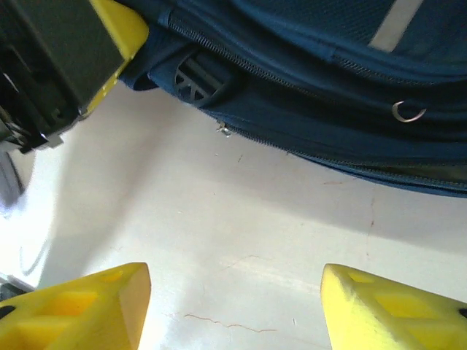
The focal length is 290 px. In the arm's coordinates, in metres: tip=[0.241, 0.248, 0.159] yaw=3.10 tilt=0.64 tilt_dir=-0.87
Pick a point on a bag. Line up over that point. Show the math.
Bag: at (349, 85)
Where the gripper would land: (318, 216)
Offset right in the image: about 0.028 m
Offset up in the image: about 0.077 m
Image right, in the arm's axes = (cos(yaw), sin(yaw)) = (cos(3.10), sin(3.10)) = (-0.999, 0.042)
Image up, in the arm's axes = (-sin(yaw), cos(yaw)) = (-0.042, -0.999)
Move = offset right * image right + offset up * image up = 0.028 * (-0.999, 0.042) + 0.077 * (-0.042, -0.999) = (-0.031, -0.076) m
New position = tip + move = (0.241, 0.248) + (-0.031, -0.076) = (0.210, 0.172) m
Distance to move = sqrt((-0.031)^2 + (-0.076)^2) = 0.082 m
Already lined up (within 0.02 m)? 0.082 >= 0.02, so no
